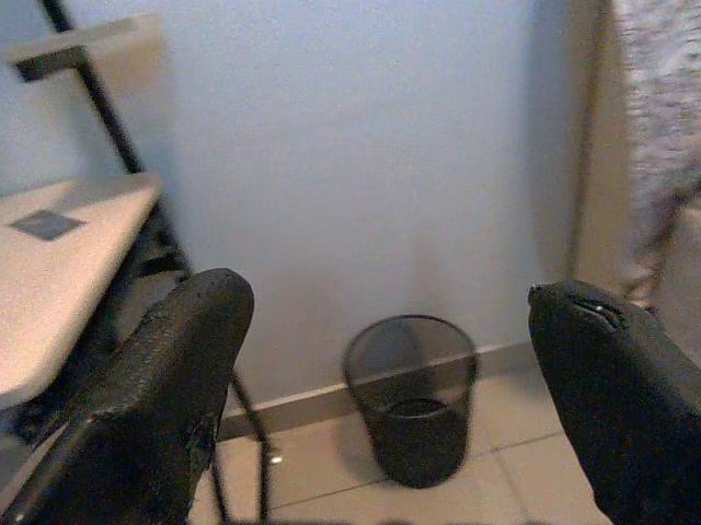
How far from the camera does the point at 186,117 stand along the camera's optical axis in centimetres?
63.2

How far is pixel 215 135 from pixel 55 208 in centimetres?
23.0

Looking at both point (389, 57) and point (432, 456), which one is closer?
point (389, 57)

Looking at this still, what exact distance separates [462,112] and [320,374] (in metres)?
0.568

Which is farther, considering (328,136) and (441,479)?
(441,479)

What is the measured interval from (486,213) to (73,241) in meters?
0.634

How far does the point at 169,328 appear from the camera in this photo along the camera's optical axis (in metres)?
0.071

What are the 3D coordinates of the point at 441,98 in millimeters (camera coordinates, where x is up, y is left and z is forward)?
(248, -134, 680)

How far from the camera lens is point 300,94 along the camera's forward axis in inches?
25.48

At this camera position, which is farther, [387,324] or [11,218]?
[387,324]

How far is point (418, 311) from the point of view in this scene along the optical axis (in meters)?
0.883

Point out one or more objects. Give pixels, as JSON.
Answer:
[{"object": "black mesh bin", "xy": [412, 399]}]

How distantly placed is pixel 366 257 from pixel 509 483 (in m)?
0.516

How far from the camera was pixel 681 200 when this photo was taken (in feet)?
1.982

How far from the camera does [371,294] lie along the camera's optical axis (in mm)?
846

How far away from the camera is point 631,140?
56.7cm

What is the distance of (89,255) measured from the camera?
0.440 m

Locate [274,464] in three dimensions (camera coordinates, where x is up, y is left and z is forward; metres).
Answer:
(-0.406, 0.159, 0.888)
